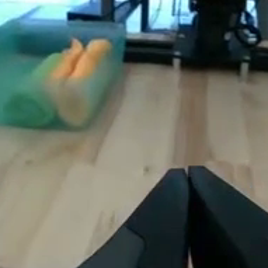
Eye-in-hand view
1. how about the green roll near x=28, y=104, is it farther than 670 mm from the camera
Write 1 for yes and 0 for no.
0
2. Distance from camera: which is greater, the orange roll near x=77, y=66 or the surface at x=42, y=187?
orange roll near x=77, y=66
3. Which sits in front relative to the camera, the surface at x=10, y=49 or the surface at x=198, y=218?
surface at x=198, y=218
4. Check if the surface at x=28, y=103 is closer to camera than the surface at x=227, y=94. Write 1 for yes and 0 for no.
1
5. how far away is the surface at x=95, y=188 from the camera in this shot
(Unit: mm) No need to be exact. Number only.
419
